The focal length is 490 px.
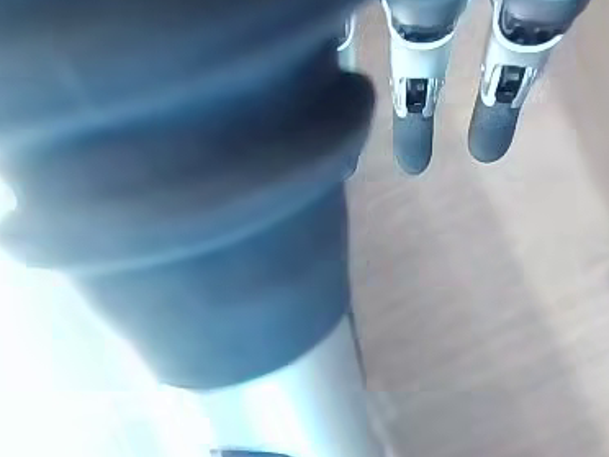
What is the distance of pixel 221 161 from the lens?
0.343 ft

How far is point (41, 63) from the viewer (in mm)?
68

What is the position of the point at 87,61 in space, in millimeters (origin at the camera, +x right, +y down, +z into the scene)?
(-27, -21, 68)

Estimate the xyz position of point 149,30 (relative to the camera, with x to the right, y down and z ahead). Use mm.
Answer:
(-19, -24, 67)

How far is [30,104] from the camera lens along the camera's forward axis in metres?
0.072

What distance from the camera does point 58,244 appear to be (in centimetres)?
9.1

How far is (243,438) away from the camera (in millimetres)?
176

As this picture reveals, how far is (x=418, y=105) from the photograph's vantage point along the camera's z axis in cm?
15.6

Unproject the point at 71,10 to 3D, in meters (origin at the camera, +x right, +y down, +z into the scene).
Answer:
(-0.027, -0.026, 0.065)

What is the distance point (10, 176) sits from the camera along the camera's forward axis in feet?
0.251

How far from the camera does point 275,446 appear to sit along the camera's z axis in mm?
178

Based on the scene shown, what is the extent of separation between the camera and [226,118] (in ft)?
0.272
